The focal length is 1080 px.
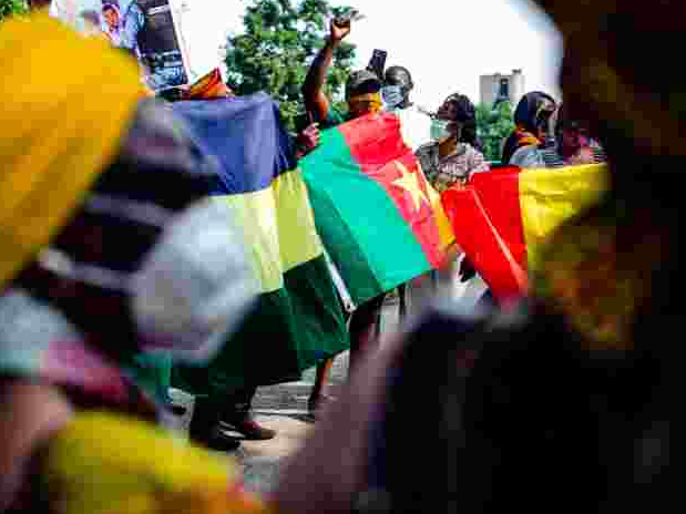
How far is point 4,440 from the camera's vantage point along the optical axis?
1.24 meters

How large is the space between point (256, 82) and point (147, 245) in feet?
107

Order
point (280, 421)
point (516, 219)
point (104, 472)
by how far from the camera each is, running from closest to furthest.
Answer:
1. point (104, 472)
2. point (516, 219)
3. point (280, 421)

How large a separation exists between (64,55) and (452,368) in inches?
23.1

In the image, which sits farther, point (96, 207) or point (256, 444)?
point (256, 444)

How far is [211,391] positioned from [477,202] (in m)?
1.81

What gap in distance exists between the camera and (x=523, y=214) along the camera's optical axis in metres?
5.81

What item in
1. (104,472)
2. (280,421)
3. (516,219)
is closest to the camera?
(104,472)

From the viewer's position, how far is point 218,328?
1.44m

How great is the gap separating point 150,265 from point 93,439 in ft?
0.79

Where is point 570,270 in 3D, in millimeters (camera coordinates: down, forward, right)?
(16, 1244, 261)

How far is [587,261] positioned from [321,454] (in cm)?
38

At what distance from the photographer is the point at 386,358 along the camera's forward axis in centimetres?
126

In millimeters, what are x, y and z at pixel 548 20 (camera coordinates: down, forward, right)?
(-284, 1288, 246)

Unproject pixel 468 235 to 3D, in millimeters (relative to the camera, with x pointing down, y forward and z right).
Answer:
(-123, 6124, 710)

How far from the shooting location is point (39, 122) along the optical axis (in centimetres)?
122

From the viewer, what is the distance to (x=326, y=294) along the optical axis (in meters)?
6.38

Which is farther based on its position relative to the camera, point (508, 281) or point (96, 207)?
point (508, 281)

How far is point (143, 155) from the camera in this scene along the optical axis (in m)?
1.31

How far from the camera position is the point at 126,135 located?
4.23ft

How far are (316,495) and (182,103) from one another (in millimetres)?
4800

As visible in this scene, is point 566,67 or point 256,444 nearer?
point 566,67

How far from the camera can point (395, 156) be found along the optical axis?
7420 mm
